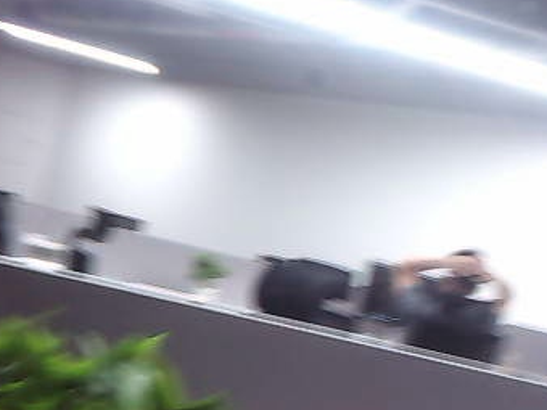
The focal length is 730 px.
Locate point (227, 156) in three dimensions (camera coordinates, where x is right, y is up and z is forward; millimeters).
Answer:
(-316, 331, 5119)

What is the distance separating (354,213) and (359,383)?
4221mm

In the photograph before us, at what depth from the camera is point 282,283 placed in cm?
195.7

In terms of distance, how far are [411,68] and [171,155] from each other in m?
1.757

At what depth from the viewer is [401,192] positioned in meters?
4.971

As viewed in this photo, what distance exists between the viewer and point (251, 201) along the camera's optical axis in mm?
5048

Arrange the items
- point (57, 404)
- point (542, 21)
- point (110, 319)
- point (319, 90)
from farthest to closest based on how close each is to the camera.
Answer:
point (319, 90), point (542, 21), point (110, 319), point (57, 404)

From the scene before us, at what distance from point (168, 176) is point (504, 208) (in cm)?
231.1

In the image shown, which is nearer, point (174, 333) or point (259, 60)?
point (174, 333)

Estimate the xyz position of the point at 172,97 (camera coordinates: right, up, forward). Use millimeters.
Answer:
(-698, 744, 5208)

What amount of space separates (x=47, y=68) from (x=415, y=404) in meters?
4.926

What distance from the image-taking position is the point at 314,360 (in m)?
0.761

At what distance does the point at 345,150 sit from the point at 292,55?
2.501ft

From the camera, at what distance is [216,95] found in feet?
17.028

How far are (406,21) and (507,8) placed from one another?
630 mm

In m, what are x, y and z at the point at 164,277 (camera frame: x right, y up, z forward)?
(-0.601, -0.402, 4.040)

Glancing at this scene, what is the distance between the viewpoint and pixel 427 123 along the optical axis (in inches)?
199.16

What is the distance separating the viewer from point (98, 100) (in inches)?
205.40

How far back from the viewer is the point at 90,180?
5.137 meters

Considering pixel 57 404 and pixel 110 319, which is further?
pixel 110 319

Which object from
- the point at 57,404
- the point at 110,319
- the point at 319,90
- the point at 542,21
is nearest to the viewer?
the point at 57,404

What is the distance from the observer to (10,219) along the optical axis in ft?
10.168

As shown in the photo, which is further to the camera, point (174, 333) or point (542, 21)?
point (542, 21)
